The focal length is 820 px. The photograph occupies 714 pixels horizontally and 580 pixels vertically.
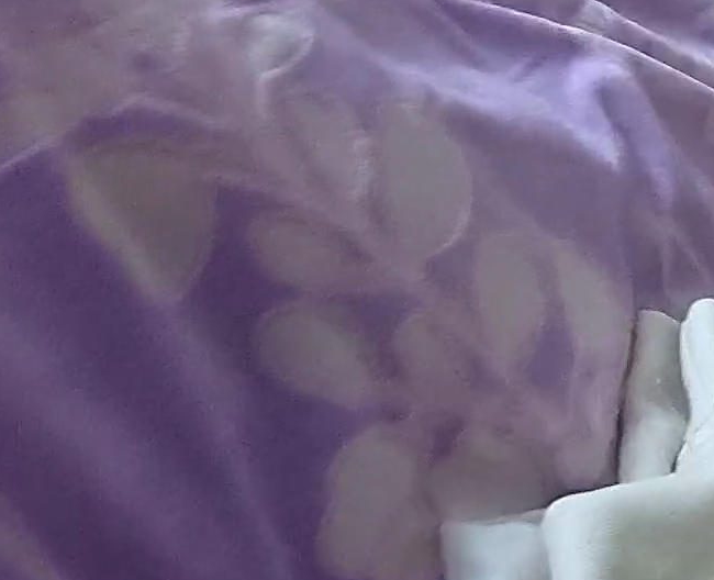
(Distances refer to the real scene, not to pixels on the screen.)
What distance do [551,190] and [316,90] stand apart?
0.241ft

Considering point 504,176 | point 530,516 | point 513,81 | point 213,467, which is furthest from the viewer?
point 513,81

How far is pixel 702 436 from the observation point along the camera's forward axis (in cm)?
18.0

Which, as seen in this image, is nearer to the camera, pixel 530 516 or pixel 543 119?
pixel 530 516

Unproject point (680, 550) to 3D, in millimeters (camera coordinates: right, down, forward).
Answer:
(63, 51, 145)

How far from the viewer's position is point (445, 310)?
17.1cm

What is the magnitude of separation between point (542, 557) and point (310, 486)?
0.156ft

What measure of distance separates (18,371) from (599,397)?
0.133 m

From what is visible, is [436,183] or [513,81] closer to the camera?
[436,183]

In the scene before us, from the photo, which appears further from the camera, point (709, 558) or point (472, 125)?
point (472, 125)

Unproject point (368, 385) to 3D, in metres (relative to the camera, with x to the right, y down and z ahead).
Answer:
(0.002, 0.018, 0.158)

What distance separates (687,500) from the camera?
0.498ft

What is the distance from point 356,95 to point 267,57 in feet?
0.073

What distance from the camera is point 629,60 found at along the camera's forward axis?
0.287 m

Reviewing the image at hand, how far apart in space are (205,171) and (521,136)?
0.316ft

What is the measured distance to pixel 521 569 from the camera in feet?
0.480

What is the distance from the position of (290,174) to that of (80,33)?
51mm

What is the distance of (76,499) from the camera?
4.63 inches

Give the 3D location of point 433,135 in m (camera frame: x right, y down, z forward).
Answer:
(0.017, -0.036, 0.188)

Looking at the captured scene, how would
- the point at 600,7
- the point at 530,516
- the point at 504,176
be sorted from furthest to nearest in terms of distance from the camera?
the point at 600,7, the point at 504,176, the point at 530,516

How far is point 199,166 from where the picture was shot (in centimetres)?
14.9

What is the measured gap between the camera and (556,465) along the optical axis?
0.178 meters

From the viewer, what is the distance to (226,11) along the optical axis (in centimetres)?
16.9
